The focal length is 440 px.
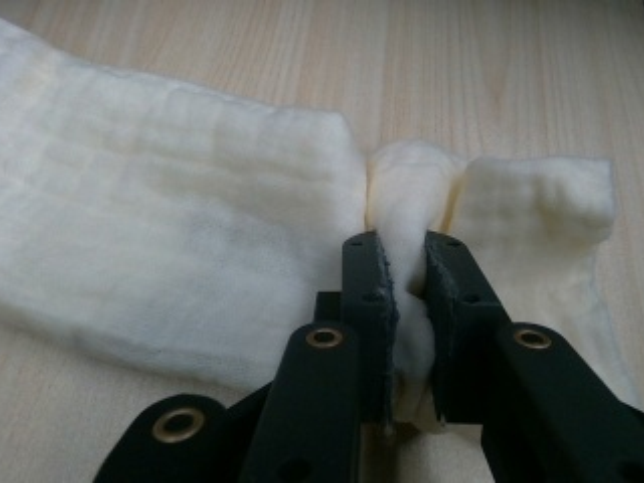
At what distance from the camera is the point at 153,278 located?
0.320ft

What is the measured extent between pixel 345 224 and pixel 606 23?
0.149 metres

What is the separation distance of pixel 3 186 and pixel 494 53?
15.4cm

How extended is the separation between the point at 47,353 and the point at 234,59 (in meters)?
0.103

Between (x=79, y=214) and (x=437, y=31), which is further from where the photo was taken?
(x=437, y=31)

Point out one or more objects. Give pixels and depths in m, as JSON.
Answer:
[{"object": "cloth", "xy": [135, 232], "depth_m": 0.102}]

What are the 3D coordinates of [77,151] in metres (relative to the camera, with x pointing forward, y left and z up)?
(0.111, 0.059, 0.022)

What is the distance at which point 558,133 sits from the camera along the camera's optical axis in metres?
0.139

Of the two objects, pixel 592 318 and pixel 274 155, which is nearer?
pixel 592 318

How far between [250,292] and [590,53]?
0.155 m

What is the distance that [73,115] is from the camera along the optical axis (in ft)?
0.389

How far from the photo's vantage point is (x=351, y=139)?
0.120m

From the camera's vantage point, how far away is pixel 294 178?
0.362ft

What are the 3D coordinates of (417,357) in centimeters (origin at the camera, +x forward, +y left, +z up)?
(8.5, -1.9, -2.3)

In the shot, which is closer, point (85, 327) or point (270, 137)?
point (85, 327)

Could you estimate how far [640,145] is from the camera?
0.138 metres

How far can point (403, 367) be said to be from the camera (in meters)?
0.085

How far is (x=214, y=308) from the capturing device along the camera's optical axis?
0.311ft
